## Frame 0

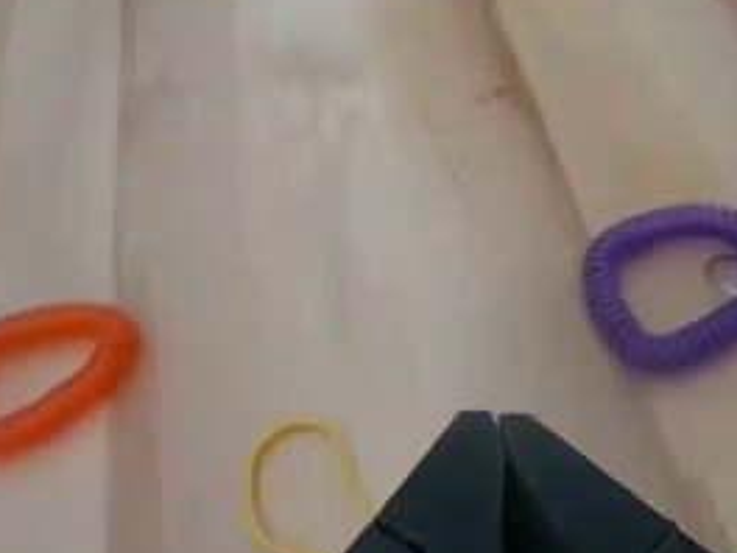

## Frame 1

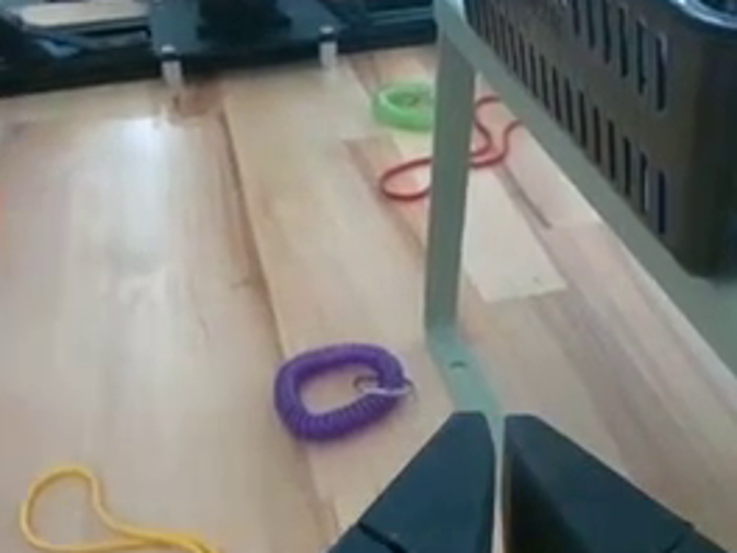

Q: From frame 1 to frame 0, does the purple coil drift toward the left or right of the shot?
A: right
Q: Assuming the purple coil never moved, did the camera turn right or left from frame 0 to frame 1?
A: right
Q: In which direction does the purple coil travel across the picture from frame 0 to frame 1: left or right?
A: left
